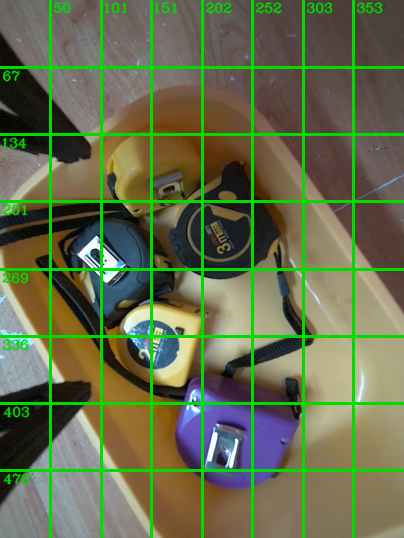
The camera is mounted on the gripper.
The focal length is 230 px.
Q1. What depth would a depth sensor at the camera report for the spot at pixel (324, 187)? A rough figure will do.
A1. It's 162 millimeters away.

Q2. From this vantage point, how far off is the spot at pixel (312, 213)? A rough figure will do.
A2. Approximately 107 millimeters.

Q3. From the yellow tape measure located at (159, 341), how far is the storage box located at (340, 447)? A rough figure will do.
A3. Estimated: 135 millimeters.

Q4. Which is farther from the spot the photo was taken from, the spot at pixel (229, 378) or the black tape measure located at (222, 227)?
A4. Farther: the spot at pixel (229, 378)

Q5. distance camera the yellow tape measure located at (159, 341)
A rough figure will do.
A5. Roughly 161 millimeters.

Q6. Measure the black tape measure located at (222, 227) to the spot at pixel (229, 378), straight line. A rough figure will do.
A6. 114 millimeters

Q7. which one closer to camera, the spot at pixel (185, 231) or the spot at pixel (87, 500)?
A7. The nearer one is the spot at pixel (185, 231).

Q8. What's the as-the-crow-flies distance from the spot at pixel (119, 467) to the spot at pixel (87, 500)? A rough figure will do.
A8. It's about 138 millimeters.

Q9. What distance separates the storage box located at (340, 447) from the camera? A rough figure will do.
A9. Approximately 153 millimeters.

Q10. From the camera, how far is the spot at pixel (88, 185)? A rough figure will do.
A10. Roughly 143 millimeters.

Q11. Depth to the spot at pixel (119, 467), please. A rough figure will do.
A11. About 131 millimeters from the camera.

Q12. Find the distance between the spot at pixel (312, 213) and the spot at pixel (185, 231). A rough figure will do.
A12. Close to 70 millimeters.

